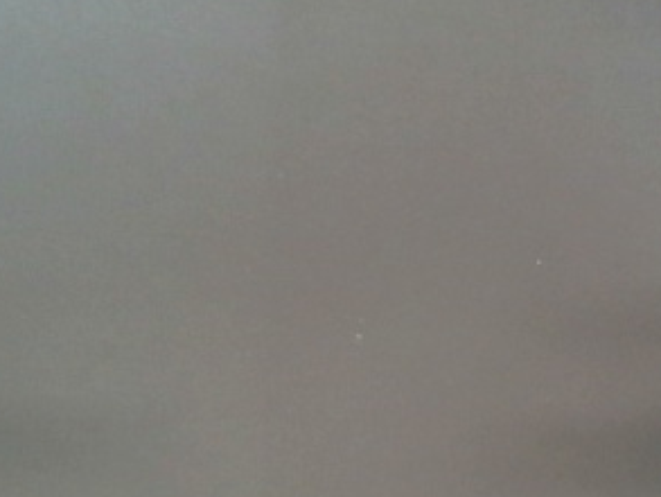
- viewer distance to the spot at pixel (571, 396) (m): 0.53
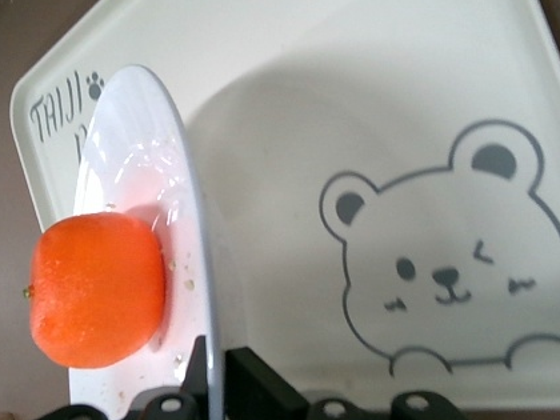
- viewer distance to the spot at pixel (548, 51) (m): 0.19
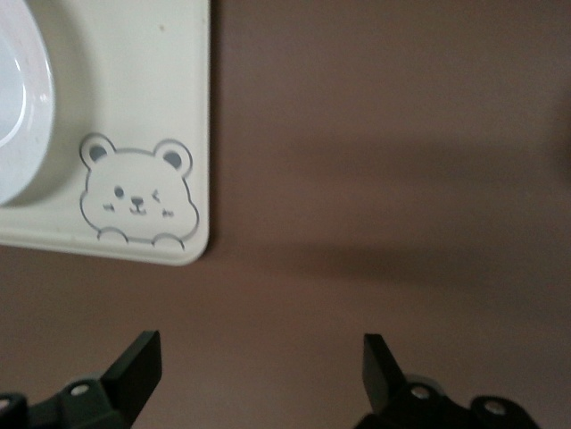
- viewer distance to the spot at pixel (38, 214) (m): 0.33
